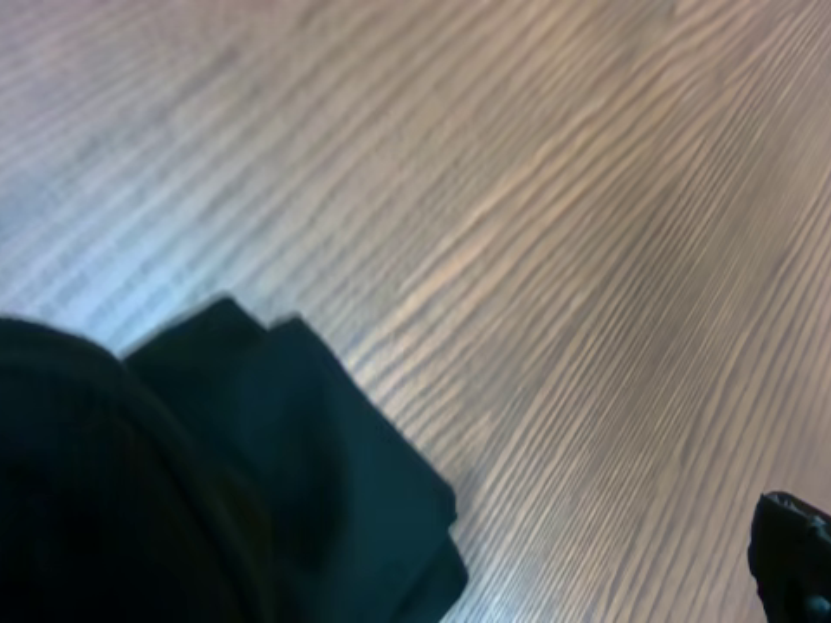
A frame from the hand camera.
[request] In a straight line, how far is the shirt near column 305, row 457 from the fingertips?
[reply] 4.6 inches
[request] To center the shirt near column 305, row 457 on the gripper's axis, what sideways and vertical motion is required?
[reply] 2.4 inches left, 2.2 inches down
